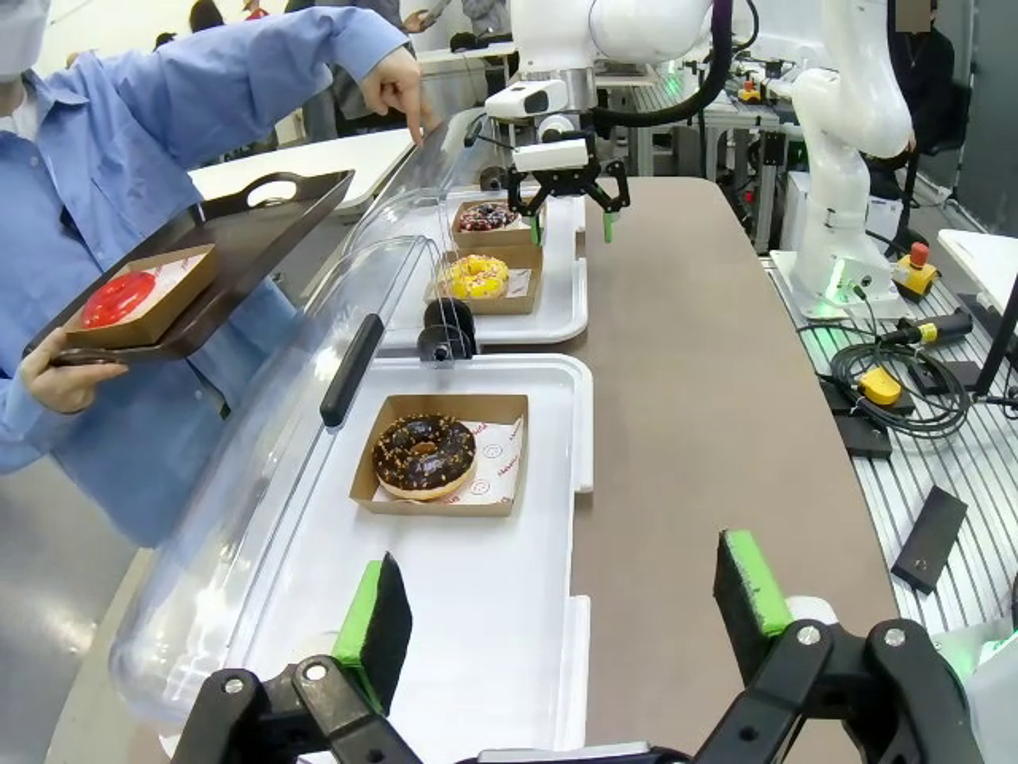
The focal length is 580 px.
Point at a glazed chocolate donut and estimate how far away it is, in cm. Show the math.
Location: (422, 457)
Edge pixels: (373, 458), (474, 458)
Size in the image = 474 − 373 = 101 px
Actual size ≈ 9.0 cm
Distance from the camera = focal length × actual size / size in the image = 580 × 9.0 / 101 = 51.7 cm
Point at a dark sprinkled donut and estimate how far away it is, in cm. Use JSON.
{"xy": [489, 215], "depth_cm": 86.9}
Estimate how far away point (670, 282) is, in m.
0.74
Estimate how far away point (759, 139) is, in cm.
219.9
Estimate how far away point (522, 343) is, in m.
0.64
